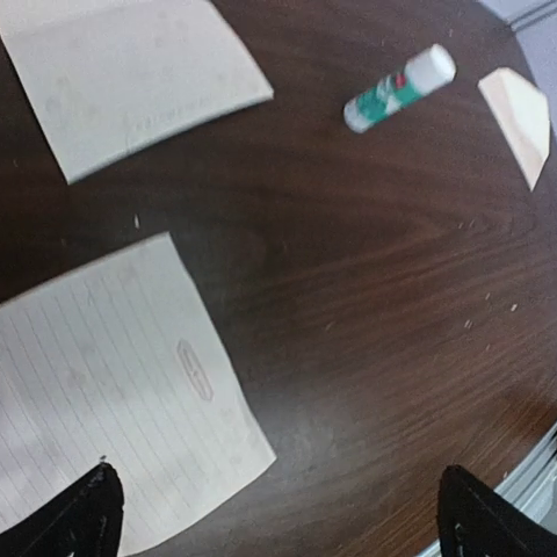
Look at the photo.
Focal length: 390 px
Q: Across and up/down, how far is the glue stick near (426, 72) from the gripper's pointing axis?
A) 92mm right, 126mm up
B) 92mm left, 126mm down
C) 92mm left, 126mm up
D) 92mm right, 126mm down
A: A) 92mm right, 126mm up
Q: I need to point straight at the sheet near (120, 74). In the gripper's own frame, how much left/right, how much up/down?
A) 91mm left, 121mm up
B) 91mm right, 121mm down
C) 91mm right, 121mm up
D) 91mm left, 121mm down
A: A) 91mm left, 121mm up
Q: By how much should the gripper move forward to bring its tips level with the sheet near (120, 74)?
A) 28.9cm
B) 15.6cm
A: B) 15.6cm
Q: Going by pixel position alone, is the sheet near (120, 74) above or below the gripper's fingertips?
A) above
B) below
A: A) above
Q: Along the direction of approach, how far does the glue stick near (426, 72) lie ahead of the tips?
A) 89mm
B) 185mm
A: B) 185mm
